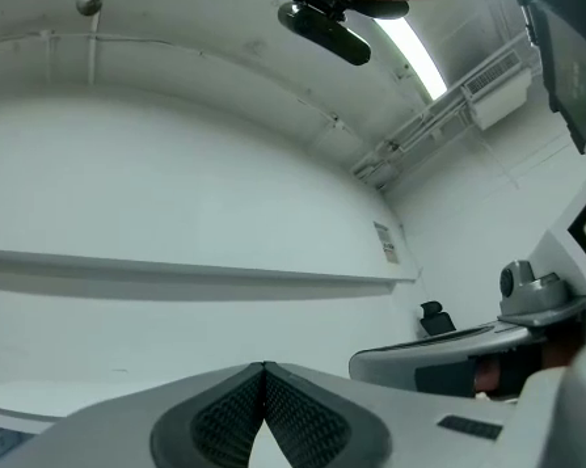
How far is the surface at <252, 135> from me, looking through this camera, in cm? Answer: Around 167.2 centimeters.
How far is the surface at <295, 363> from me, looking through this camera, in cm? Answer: Around 103.8 centimeters.
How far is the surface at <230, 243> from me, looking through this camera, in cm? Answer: Around 101.0 centimeters.
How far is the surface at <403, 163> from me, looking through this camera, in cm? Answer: Around 288.0 centimeters.
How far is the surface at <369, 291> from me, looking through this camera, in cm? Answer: Around 187.5 centimeters.
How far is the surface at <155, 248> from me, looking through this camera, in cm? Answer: Around 75.0 centimeters.
